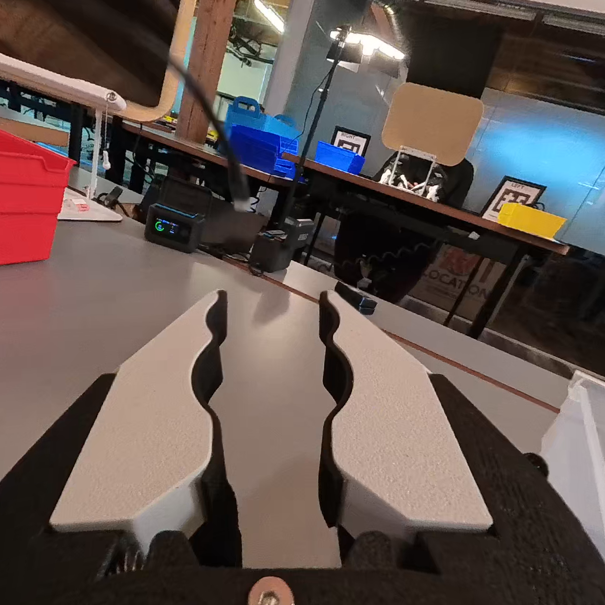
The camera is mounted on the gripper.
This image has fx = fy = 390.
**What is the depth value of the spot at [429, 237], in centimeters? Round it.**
About 173 centimeters

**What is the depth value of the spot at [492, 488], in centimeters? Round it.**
About 7 centimeters

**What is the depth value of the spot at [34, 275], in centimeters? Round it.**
About 35 centimeters

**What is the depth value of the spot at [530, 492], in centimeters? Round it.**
About 7 centimeters

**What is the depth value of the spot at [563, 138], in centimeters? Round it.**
About 342 centimeters

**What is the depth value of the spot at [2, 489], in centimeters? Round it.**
About 6 centimeters

